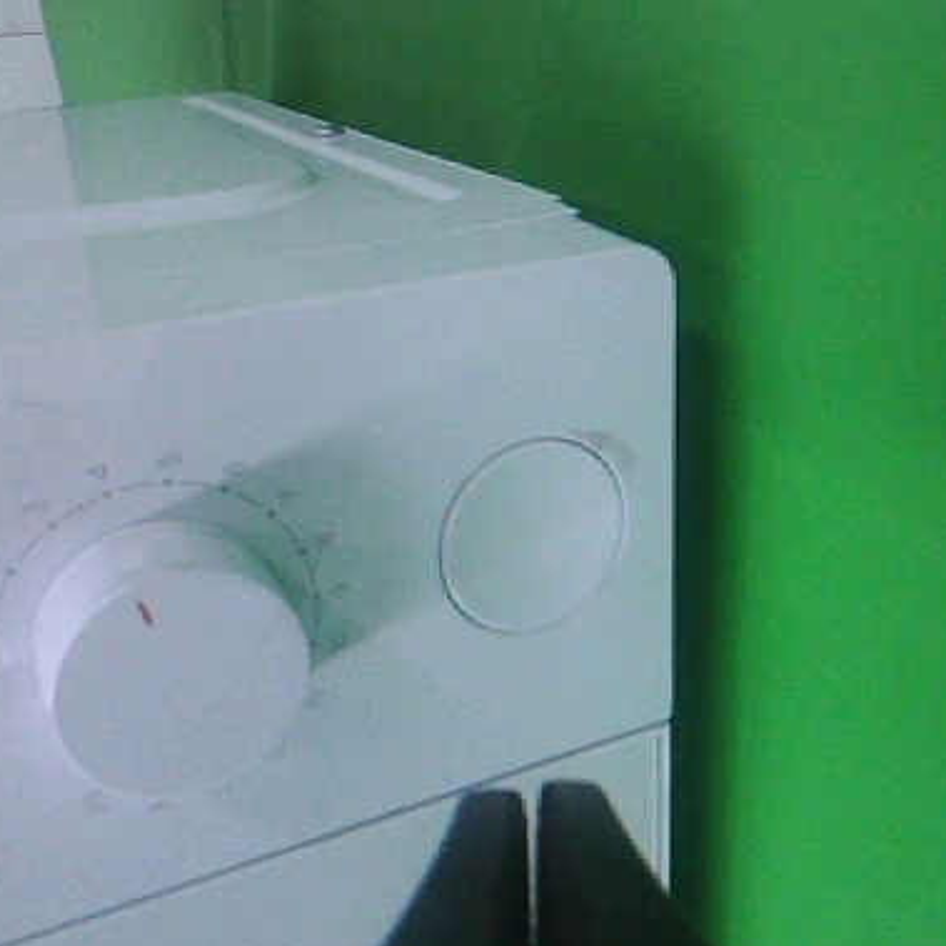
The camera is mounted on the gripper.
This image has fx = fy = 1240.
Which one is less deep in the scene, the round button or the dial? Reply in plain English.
The dial is nearer the lens.
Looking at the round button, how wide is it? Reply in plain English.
That'd be about 36 millimetres.
